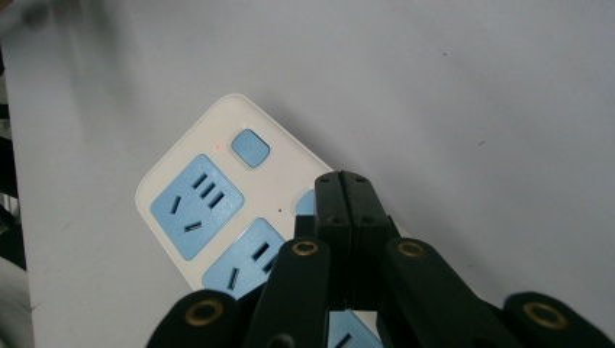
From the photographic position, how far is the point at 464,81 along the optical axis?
0.146m

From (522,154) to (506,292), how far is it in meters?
0.055

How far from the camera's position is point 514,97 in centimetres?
13.7

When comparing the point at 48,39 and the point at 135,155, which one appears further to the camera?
the point at 48,39

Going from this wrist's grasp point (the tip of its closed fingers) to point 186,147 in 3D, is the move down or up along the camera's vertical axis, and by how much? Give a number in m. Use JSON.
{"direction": "up", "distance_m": 0.019}

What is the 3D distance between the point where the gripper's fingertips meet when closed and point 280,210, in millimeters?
22

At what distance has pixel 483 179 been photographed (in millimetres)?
130

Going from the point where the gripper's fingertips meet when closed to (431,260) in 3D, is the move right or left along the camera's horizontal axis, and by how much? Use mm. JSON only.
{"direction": "right", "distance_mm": 17}

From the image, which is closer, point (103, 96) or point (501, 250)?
point (501, 250)

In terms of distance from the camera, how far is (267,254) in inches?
4.55

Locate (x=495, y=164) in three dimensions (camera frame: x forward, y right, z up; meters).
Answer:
(0.131, 0.078, 0.004)

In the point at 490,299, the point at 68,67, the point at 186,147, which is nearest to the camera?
the point at 490,299

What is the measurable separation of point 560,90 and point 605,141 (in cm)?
2.6

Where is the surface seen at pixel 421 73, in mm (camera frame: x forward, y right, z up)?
(153, 56, 49)

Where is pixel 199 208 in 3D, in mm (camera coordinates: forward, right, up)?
(130, -44, -14)

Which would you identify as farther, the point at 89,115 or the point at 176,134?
the point at 89,115

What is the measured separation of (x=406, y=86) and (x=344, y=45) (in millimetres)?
43

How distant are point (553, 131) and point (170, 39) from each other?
22.6 centimetres

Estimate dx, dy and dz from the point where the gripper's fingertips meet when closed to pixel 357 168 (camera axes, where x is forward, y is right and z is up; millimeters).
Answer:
(35, 15, 9)

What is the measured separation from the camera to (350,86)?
0.532ft

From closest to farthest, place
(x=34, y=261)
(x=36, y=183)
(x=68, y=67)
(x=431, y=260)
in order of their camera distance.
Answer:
(x=431, y=260) < (x=34, y=261) < (x=36, y=183) < (x=68, y=67)

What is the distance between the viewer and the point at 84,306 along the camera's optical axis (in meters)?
0.166

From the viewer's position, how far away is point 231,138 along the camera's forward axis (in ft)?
0.450

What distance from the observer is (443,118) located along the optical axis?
0.143 m

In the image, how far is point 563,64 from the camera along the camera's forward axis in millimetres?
135

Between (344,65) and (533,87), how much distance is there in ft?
0.284
